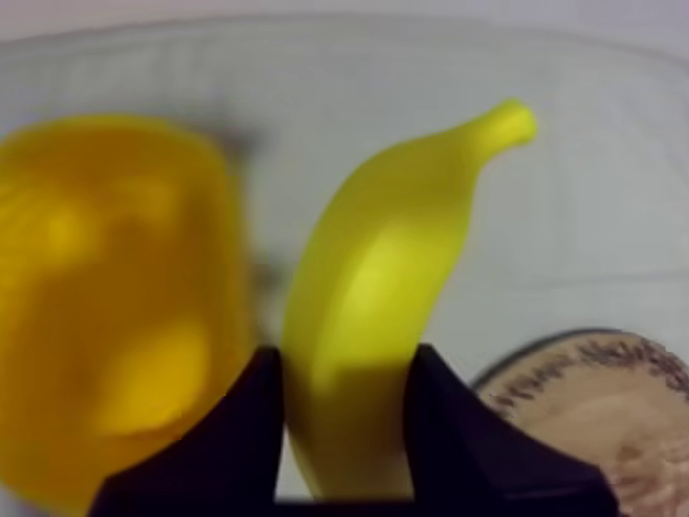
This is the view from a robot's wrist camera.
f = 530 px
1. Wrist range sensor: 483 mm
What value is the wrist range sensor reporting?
483 mm
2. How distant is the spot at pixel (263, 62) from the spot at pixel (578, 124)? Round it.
It's about 11 inches.
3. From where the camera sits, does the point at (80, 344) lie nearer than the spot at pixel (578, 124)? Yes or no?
yes
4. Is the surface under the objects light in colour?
Yes, the surface is a pale whitish grey.
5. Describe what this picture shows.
A dark gripper is around a yellow toy-like banana above a pale surface, with a yellow container on the left and a round beige item with a dark patterned rim at the lower right.
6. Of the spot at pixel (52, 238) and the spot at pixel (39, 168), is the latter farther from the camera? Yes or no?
no
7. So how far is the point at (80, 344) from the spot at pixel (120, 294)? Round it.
Straight line: 2 inches.
